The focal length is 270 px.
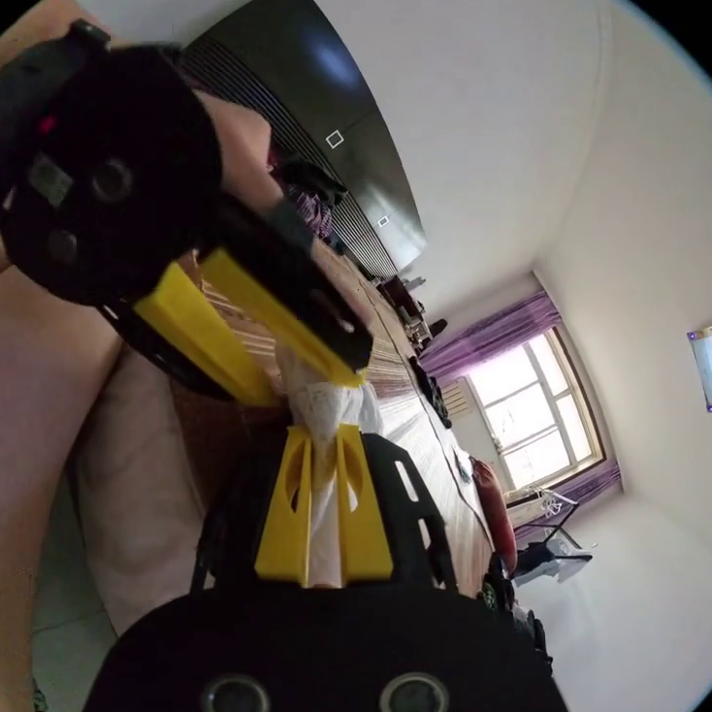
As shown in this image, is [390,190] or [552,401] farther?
[552,401]

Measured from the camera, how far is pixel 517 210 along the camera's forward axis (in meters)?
3.431

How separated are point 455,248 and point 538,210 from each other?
1618 millimetres

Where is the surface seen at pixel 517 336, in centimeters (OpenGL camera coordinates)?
(382.2, 55.9, -596.1)

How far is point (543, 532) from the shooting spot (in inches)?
167.41

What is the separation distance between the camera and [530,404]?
608.5 centimetres

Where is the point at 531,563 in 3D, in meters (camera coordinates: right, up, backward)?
(2.758, -2.905, -2.877)

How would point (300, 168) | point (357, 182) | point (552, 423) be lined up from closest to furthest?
point (300, 168), point (357, 182), point (552, 423)

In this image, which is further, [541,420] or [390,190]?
[541,420]

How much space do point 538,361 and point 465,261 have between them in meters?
3.636

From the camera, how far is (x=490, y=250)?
14.171 ft

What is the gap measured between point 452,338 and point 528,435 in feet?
10.155

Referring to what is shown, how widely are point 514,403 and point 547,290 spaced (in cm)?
283.7

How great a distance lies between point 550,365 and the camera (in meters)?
6.008

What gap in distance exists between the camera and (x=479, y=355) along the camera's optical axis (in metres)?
6.188

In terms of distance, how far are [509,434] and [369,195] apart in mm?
6315

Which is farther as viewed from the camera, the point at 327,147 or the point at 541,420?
the point at 541,420

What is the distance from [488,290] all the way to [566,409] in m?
3.529

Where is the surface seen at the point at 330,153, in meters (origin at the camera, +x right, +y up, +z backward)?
(-0.135, 1.436, -1.667)

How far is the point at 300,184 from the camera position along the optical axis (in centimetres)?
135.2

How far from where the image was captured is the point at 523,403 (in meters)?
6.134

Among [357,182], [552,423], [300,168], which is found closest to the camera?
[300,168]

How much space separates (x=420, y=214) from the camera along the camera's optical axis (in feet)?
9.476
